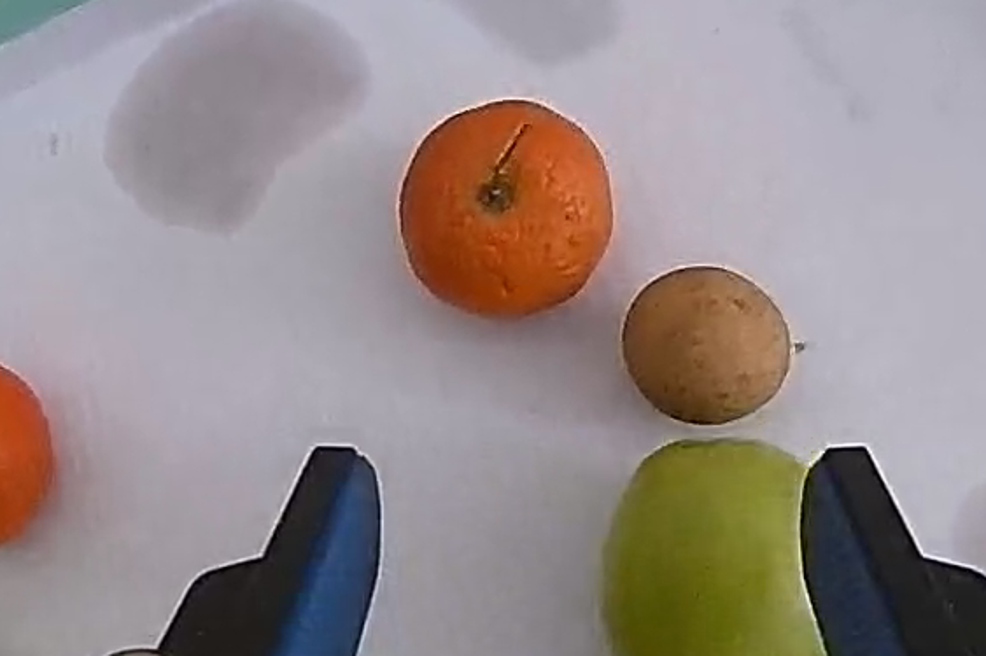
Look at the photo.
In reality, the small brown fruit near (708, 343) is 26mm wide.
The tray near (883, 44) is at a depth of 204mm.
Looking through the camera, the small brown fruit near (708, 343) is about 167mm away.
From the viewpoint of this photo, the green pear near (708, 613) is 142mm away.
